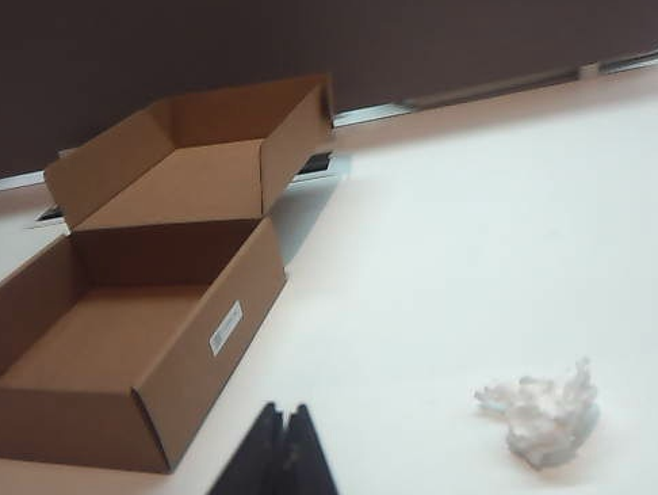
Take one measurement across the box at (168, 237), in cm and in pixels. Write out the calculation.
Actual size ≈ 40.9 cm
Edge pixels: (10, 457), (282, 80)
Size in pixels = sqrt((282 - 10)^2 + (457 - 80)^2) = 465 px
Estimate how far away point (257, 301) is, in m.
0.457
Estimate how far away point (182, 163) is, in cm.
64.6
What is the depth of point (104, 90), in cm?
79.5
